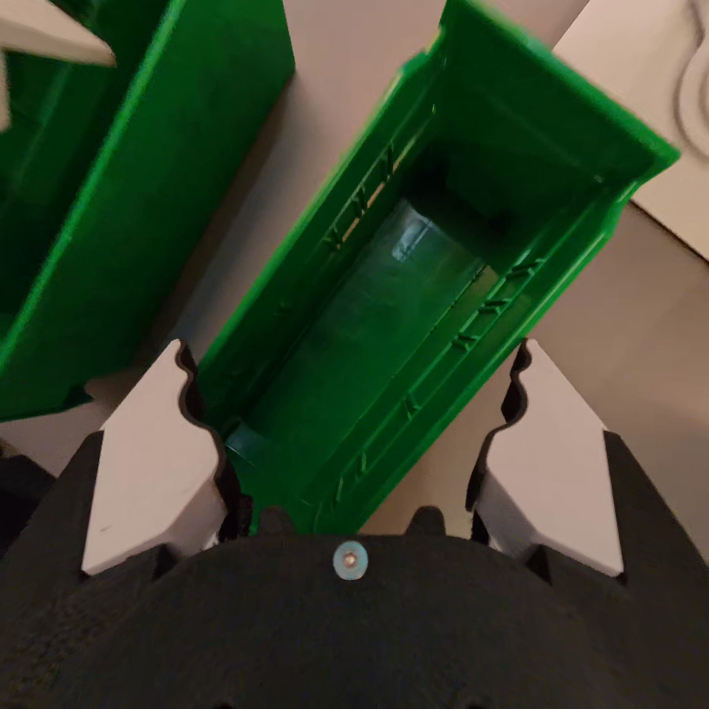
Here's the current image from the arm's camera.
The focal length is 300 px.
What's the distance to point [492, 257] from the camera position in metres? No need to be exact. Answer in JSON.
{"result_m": 0.20}
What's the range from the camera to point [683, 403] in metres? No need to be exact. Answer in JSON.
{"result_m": 0.22}
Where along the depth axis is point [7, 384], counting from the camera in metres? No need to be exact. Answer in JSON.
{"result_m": 0.15}
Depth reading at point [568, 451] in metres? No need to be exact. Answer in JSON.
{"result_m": 0.07}
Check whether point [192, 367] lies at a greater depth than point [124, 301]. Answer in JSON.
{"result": false}
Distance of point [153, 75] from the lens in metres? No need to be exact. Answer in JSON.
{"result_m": 0.12}
